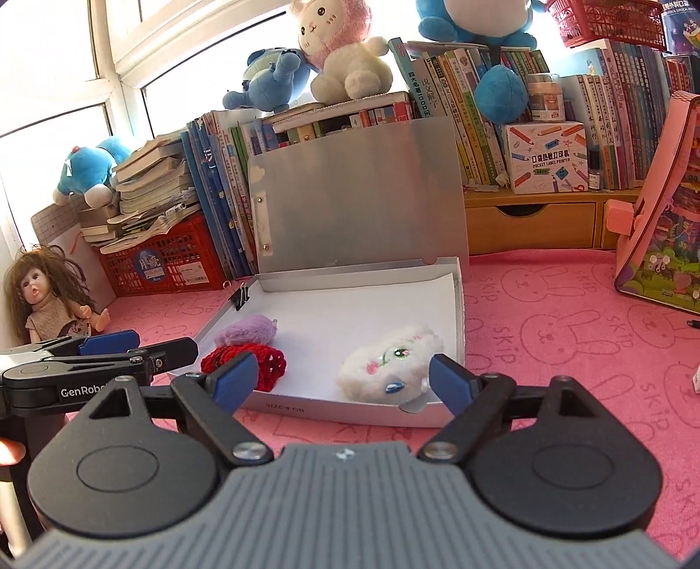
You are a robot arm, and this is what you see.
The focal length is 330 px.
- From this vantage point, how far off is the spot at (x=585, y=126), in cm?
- The depth is 32.6 cm.
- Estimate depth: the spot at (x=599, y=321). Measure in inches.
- 10.8 in, roughly.
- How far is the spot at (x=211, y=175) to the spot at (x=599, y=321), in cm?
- Straight line: 58.1 cm.
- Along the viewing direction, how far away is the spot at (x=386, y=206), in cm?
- That's 43.5 cm.
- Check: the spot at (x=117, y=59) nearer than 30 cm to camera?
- no
